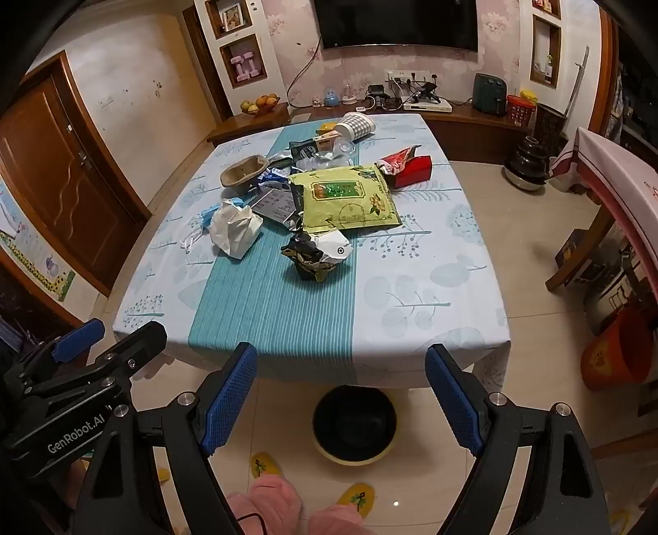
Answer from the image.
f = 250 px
The nearer to the camera, of the surface at (517, 413) and the crumpled dark wrapper at (315, 255), is the surface at (517, 413).
The surface at (395, 391) lies at roughly 84.6 cm from the camera.
The camera depth at the surface at (381, 412) is 80.6 cm.
